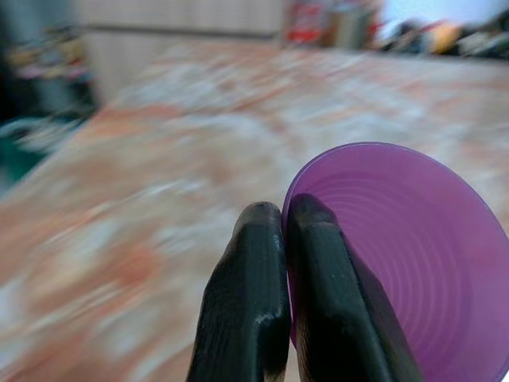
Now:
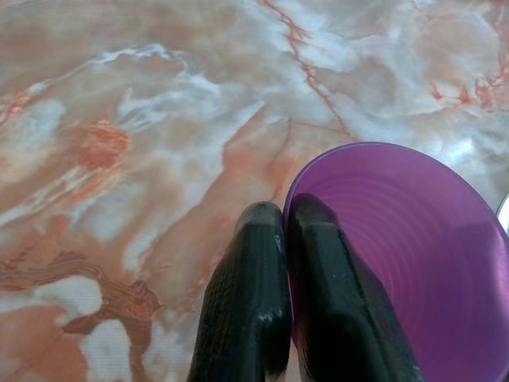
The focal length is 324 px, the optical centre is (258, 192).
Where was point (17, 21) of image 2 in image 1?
[99, 153]
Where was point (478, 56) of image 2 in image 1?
hidden
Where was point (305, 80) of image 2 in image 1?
hidden
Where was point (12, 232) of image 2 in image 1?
[42, 338]
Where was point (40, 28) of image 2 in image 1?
[114, 159]
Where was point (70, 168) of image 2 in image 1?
[105, 283]
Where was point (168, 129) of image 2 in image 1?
[194, 257]
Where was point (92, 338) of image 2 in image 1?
out of view
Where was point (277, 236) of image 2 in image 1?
on the gripper
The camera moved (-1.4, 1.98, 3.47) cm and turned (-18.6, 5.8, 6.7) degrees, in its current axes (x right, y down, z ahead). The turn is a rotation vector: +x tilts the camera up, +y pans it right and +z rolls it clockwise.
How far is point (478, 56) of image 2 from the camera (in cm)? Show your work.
In image 1: hidden, so can't triangulate
Depth by eye ≈ 29.9 cm
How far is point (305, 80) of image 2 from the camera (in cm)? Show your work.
In image 1: hidden, so can't triangulate
Depth by eye ≈ 26.8 cm
